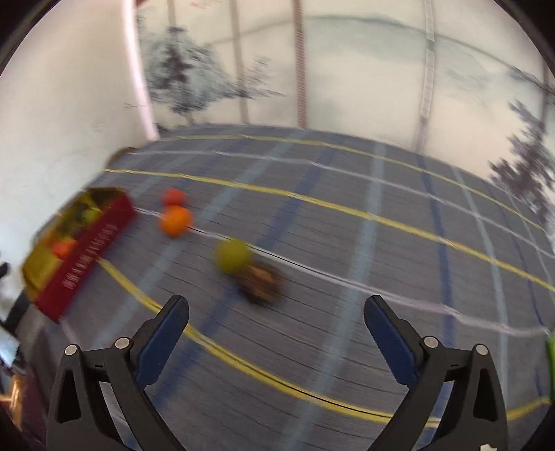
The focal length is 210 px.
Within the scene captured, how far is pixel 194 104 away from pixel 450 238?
1561 millimetres

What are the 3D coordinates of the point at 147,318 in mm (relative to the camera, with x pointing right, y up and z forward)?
(-128, -82, 173)

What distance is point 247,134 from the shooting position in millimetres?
526

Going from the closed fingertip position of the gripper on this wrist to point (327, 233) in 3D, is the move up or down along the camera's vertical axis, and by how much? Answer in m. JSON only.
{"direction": "up", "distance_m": 0.039}

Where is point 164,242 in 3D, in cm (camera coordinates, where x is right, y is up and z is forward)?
(-14.4, -0.9, 24.9)

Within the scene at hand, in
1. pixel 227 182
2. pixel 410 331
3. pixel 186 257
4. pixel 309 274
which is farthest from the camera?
pixel 227 182

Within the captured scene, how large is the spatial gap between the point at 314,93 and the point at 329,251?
769 mm

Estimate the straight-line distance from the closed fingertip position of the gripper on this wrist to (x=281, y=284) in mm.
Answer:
70

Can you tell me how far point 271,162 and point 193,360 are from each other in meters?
0.344

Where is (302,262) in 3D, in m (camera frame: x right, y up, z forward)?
(0.027, -0.027, 0.216)

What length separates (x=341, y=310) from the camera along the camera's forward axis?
0.573 ft

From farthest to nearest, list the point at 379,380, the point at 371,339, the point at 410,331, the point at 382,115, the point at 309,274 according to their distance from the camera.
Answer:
the point at 382,115
the point at 309,274
the point at 371,339
the point at 379,380
the point at 410,331

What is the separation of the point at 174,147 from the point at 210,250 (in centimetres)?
44.7

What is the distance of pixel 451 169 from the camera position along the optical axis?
1.222ft

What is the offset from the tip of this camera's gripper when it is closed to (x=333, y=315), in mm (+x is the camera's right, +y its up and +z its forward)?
(48, -33, 43)

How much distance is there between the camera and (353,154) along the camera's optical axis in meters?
0.401

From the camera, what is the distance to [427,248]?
0.213 metres

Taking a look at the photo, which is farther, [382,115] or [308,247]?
[382,115]

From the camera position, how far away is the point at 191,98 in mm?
1170

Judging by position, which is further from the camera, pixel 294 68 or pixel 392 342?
pixel 294 68

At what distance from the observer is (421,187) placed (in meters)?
0.310

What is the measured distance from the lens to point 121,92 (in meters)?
1.112

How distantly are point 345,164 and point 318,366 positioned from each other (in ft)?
1.123

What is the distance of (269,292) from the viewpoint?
0.173 meters

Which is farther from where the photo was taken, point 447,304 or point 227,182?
point 227,182

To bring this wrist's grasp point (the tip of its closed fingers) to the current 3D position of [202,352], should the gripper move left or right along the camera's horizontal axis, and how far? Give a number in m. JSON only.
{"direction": "left", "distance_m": 0.063}

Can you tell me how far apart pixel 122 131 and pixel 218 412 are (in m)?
2.001
